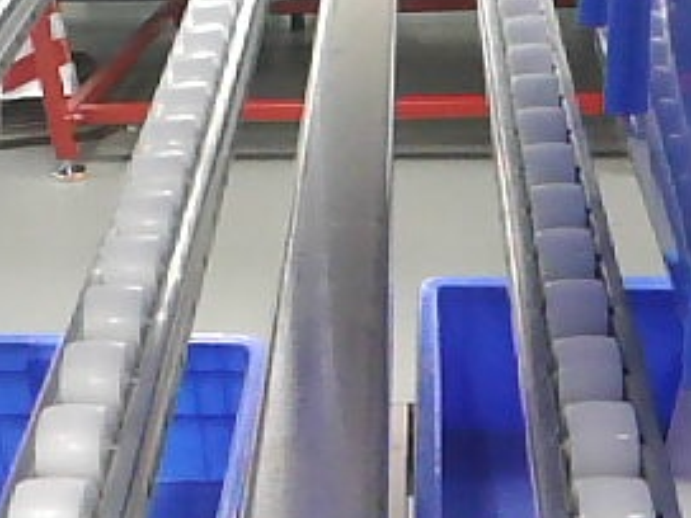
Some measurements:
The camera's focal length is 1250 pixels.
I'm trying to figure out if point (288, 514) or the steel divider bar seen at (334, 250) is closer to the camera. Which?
Point (288, 514).
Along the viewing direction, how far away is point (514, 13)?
64.7 centimetres.
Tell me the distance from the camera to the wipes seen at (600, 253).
Can't see any wipes.
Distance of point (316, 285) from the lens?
48.3 centimetres.
